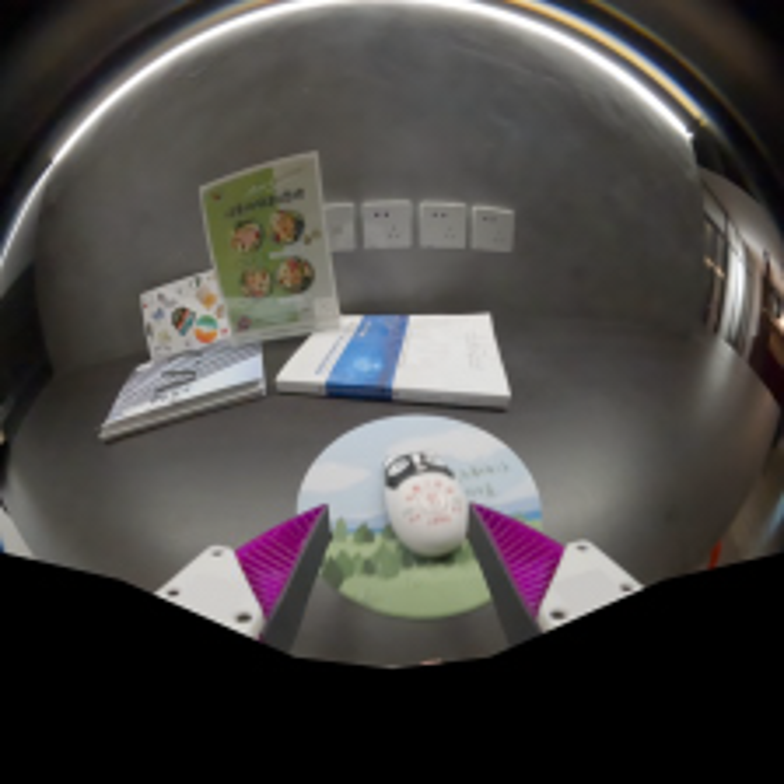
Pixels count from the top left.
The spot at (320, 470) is 0.0 cm above the tabletop.
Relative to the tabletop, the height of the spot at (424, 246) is 14.9 cm.
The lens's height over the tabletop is 22.6 cm.
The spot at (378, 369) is 2.4 cm above the tabletop.
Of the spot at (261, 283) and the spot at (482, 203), the spot at (261, 283) is lower.
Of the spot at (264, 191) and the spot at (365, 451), the spot at (264, 191) is higher.
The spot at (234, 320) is 5.8 cm above the tabletop.
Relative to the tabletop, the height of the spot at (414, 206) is 22.7 cm.
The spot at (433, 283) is 7.5 cm above the tabletop.
